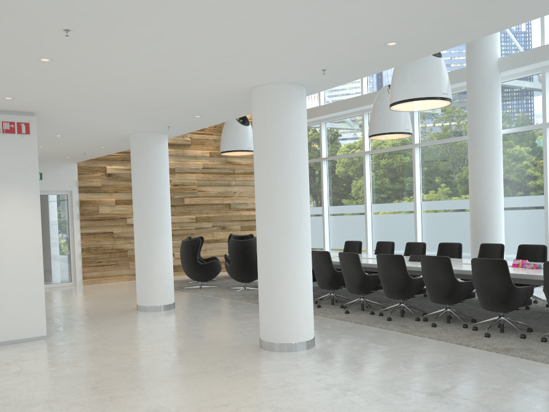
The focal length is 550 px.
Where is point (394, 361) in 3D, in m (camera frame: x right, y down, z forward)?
(1.26, 1.64, 5.75)

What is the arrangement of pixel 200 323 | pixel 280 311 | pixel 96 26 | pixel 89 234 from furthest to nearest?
1. pixel 89 234
2. pixel 200 323
3. pixel 280 311
4. pixel 96 26

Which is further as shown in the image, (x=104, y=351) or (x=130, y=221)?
(x=130, y=221)

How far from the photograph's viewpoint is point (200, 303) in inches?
399

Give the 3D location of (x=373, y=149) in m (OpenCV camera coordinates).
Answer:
(2.62, -1.49, 14.65)

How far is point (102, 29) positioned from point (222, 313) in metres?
5.58

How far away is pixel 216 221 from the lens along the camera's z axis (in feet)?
52.2

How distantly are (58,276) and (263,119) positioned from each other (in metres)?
9.27

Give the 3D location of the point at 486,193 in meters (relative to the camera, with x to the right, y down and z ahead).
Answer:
(4.27, -0.25, 11.16)

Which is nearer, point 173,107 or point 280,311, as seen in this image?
point 280,311

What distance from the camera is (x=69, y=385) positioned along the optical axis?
17.1ft

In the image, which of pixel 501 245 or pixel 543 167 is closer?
pixel 501 245

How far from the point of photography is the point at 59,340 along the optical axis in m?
7.28

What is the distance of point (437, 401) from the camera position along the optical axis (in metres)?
4.49

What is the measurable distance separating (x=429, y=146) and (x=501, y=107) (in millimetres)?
2249

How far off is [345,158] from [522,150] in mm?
5036

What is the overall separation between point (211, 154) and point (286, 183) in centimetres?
984

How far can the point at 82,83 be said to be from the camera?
6.02 metres

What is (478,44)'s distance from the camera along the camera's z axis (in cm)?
1126

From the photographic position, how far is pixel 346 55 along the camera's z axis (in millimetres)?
5404

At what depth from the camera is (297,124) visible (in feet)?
21.0

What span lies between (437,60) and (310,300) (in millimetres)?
3827

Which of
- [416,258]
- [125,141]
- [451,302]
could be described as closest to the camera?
[451,302]
